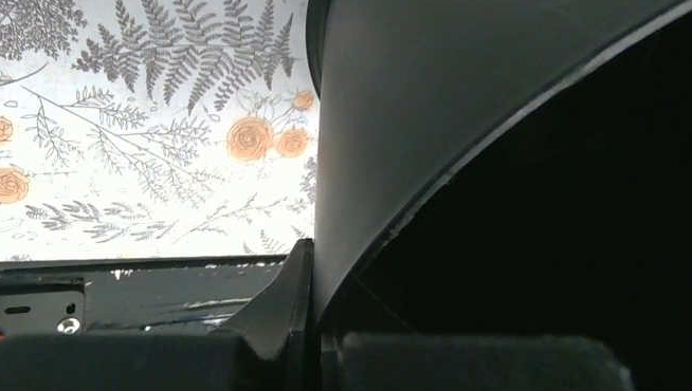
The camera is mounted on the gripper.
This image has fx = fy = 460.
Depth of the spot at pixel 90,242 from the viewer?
0.342 metres

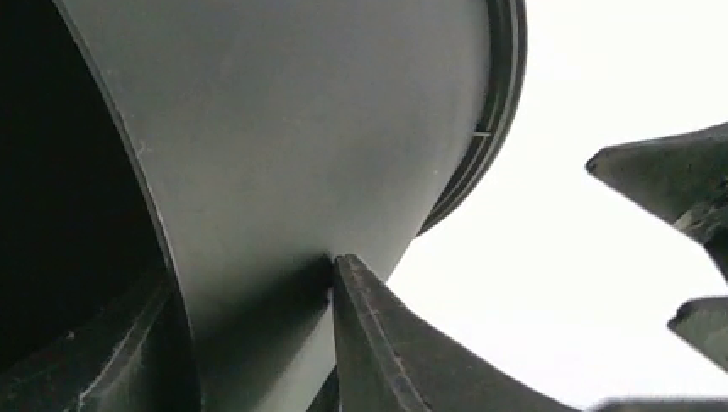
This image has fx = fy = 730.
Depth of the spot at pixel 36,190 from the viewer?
0.240 metres

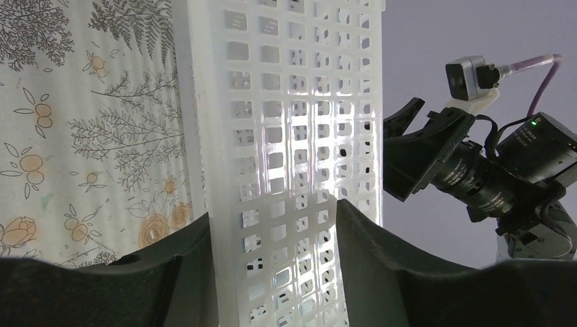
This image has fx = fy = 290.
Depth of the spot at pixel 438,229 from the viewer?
0.723 metres

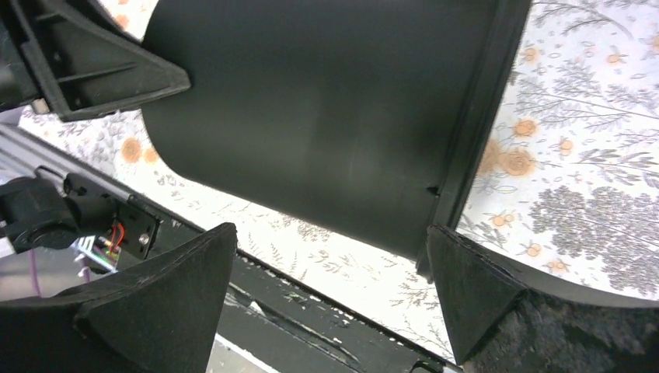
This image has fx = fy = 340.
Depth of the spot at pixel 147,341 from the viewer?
0.080 metres

